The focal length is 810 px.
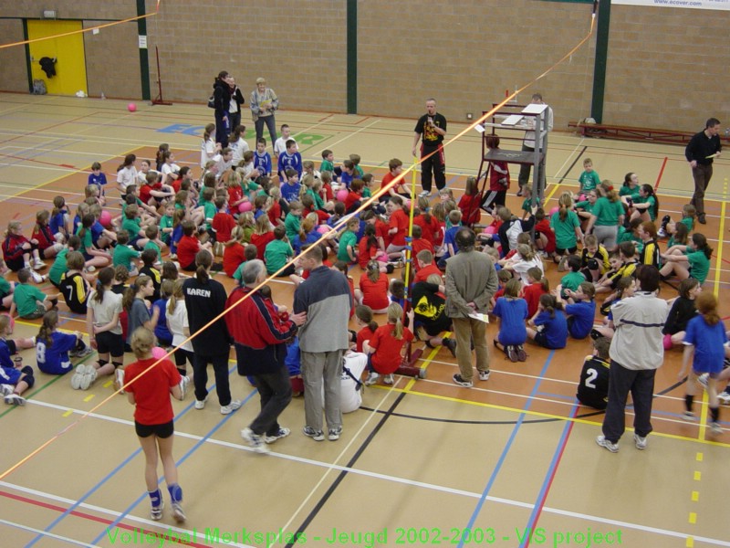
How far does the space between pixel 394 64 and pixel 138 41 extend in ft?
25.9

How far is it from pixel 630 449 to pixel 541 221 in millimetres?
4942

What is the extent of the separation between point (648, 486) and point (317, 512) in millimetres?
2861

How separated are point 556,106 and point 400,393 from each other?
1370 centimetres

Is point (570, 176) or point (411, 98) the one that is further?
point (411, 98)

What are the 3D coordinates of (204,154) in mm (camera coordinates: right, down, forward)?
(-3102, -2307, 15656)

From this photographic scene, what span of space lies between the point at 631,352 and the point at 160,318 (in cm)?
511

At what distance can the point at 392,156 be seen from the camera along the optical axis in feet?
59.2

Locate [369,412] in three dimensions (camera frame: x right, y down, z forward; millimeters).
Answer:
(41, 1394, 8148)

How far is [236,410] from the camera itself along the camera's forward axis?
8.21m

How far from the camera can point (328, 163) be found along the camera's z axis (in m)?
14.6

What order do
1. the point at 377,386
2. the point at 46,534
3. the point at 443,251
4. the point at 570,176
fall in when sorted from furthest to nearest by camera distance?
the point at 570,176 → the point at 443,251 → the point at 377,386 → the point at 46,534

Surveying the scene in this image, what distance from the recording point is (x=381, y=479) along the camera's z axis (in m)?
7.11

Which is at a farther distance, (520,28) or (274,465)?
(520,28)

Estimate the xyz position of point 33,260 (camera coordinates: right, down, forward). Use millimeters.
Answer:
(-4876, -195, 11883)

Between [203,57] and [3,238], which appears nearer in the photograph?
[3,238]

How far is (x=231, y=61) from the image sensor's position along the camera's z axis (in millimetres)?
22953

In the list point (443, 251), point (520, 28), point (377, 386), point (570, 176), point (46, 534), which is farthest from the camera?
point (520, 28)

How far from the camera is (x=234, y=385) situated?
28.7 ft

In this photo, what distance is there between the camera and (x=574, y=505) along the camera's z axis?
6758 millimetres

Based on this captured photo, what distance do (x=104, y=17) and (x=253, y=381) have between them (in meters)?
19.7

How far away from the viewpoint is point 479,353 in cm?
859

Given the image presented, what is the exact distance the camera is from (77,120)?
21.9 metres
